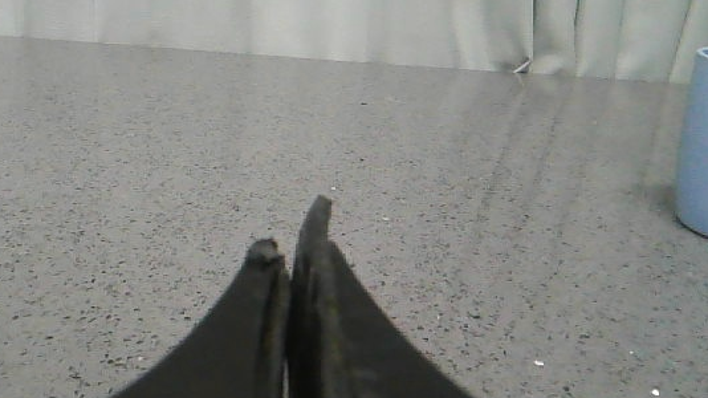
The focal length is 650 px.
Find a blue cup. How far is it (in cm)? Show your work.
Pixel: (702, 142)
Opposite edges: (700, 49), (700, 232)
Apparent size = 232 − 49 = 183 px
Real size ≈ 10.9 cm
Distance from the camera = focal length × real size ÷ apparent size = 650 × 10.9 ÷ 183 = 38.7 cm
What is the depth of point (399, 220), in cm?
38.4
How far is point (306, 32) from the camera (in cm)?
78.1
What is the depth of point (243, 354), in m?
0.08
